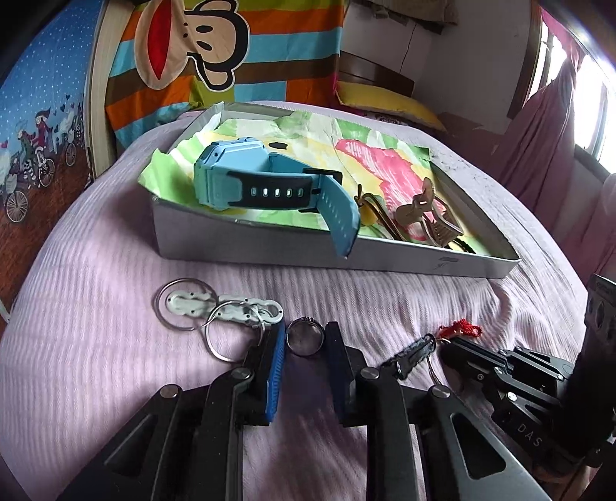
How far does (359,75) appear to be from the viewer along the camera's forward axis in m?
1.175

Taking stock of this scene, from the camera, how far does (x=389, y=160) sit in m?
0.302

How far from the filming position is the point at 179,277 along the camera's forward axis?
103 millimetres

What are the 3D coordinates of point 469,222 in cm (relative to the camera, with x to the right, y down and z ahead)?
(23.2, -6.5, 27.0)

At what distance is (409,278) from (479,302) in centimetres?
8.9

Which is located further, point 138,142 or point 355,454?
point 138,142

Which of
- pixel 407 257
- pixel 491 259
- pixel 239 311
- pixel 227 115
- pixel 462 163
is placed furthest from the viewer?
pixel 462 163

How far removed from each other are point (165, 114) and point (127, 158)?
3.166ft

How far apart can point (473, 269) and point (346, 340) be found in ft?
0.469

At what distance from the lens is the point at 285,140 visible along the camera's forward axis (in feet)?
0.837

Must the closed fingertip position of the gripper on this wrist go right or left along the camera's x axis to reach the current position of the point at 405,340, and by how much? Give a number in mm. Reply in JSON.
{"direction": "right", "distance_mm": 57}

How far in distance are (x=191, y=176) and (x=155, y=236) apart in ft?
0.185

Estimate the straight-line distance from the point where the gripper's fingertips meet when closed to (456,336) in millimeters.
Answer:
109

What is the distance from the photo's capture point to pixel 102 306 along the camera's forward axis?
7.2cm

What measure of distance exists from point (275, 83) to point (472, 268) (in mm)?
1368

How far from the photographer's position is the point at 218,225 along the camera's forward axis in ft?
0.322

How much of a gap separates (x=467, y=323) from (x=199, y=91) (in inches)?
50.41

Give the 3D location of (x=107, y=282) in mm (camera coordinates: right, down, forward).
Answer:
(-89, 6, 80)

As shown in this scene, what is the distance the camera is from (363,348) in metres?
0.110

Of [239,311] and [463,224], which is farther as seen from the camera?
[463,224]

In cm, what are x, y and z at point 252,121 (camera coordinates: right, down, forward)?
(-6.6, -19.0, 25.8)

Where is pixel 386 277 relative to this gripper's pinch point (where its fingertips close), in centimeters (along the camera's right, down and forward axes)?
(5.3, -2.9, 1.6)

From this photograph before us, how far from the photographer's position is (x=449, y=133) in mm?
1103

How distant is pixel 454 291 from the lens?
0.542ft

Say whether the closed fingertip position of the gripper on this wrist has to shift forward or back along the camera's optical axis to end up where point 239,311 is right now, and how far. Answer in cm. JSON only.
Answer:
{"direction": "back", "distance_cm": 2.9}

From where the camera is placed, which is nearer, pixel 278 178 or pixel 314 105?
pixel 278 178

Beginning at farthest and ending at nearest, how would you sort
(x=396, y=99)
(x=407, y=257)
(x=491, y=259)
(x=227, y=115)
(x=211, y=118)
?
(x=396, y=99)
(x=227, y=115)
(x=211, y=118)
(x=491, y=259)
(x=407, y=257)
